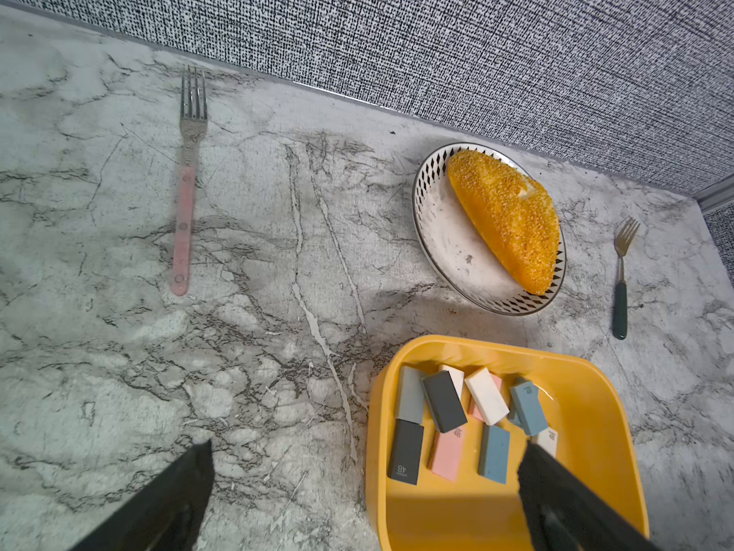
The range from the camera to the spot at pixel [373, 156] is thirty-seven centimetres.
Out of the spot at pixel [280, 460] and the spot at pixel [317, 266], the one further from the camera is the spot at pixel [317, 266].
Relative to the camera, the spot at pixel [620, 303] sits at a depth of forty-three centimetres.
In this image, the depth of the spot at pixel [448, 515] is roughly twenty-seven centimetres.
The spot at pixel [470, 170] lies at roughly thirty-three centimetres from the camera.
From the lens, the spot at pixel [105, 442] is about twenty-one centimetres away.
